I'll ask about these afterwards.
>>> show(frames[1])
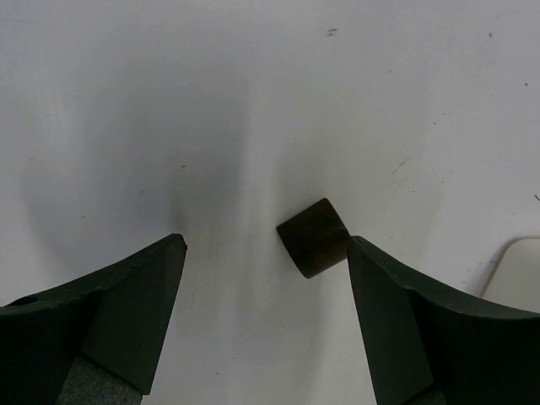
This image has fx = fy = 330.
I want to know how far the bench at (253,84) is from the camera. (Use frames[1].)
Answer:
0.131 metres.
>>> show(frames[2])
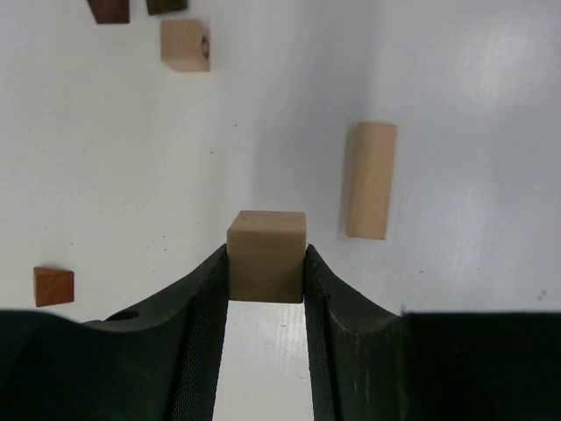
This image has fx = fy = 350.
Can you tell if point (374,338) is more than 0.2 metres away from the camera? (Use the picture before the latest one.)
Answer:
No.
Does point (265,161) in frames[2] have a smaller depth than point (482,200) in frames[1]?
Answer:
No.
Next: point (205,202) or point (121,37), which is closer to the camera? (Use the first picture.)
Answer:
Point (121,37).
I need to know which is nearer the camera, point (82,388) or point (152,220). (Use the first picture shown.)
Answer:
Point (82,388).
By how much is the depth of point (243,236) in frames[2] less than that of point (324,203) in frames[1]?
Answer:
0.034 metres.
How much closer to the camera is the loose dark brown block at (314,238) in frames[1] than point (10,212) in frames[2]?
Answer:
0.148 metres.
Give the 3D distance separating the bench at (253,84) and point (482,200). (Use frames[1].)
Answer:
0.142 metres.
